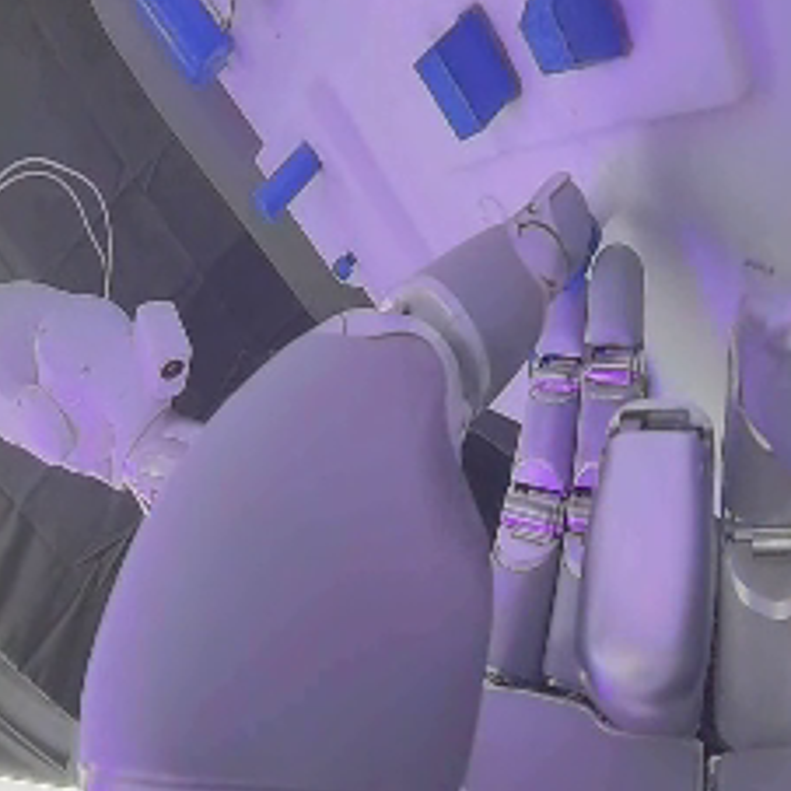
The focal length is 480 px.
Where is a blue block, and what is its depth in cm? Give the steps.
Pixel: (470, 75)
Edge pixels: (445, 32), (495, 113)
Size in pixels = sqrt((495 - 445)**2 + (113 - 32)**2) = 95 px
Physical size ~ 2.0 cm
Depth = focal length * physical size / size in pixels = 480 * 2.0 / 95 = 10.1 cm
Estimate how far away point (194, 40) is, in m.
0.219
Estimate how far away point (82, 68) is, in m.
0.856
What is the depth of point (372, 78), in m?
0.167
